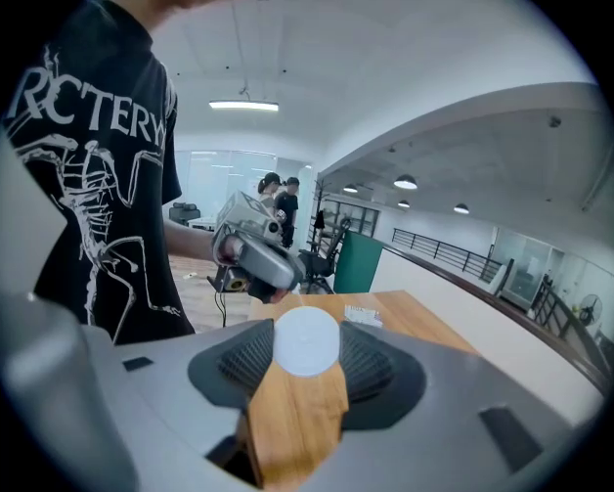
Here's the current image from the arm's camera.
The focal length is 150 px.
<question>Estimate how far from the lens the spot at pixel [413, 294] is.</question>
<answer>0.86 metres</answer>
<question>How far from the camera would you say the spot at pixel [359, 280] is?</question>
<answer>1.53 metres</answer>
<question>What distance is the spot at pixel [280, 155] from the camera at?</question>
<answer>3.13 metres</answer>
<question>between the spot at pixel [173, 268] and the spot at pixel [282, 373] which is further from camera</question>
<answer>the spot at pixel [173, 268]</answer>
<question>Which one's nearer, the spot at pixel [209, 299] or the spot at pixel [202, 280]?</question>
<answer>the spot at pixel [209, 299]</answer>
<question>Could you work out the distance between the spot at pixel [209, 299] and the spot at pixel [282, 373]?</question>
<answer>1.71 metres</answer>
